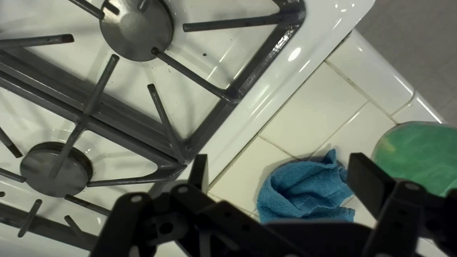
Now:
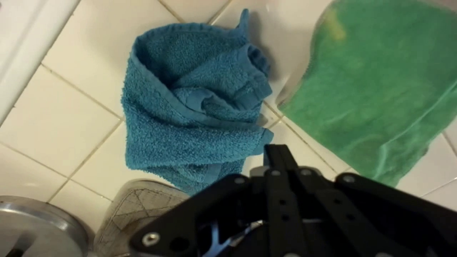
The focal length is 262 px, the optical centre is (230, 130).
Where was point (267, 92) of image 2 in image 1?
[350, 194]
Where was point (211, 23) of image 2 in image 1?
[311, 156]
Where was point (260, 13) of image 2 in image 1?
[340, 146]
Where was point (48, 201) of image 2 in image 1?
out of view
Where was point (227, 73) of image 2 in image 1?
[326, 186]
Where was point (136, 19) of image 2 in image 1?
[265, 159]
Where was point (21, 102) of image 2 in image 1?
hidden
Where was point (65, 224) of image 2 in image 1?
out of view
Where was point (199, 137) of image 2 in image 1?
hidden
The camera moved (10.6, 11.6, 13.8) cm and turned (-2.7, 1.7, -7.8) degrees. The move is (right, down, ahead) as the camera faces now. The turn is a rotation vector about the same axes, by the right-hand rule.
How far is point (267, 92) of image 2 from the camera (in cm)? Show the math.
Match in image 1: (350, 194)
Lens distortion: small
Corrected for the turn = (350, 194) rotated by (2.7, -1.7, 7.8) degrees = (331, 195)
Parallax in y = 195 − 92 = 103 px
Pixels from centre = 195 − 130 = 65 px
Depth = (focal length × move down − pixels from centre × move ahead) ÷ parallax = (262 × 11.6 − 65 × 13.8) ÷ 103 = (3039.2 − 897) ÷ 103 = 2142.2 ÷ 103 = 20.8 cm
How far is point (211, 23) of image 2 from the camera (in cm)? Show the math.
Match in image 1: (311, 156)
Lens distortion: small
Corrected for the turn = (311, 156) rotated by (2.7, -1.7, 7.8) degrees = (299, 154)
Parallax in y = 154 − 23 = 131 px
Pixels from centre = 154 − 130 = 24 px
Depth = (focal length × move down − pixels from centre × move ahead) ÷ parallax = (262 × 11.6 − 24 × 13.8) ÷ 131 = (3039.2 − 331.2) ÷ 131 = 2708 ÷ 131 = 20.7 cm
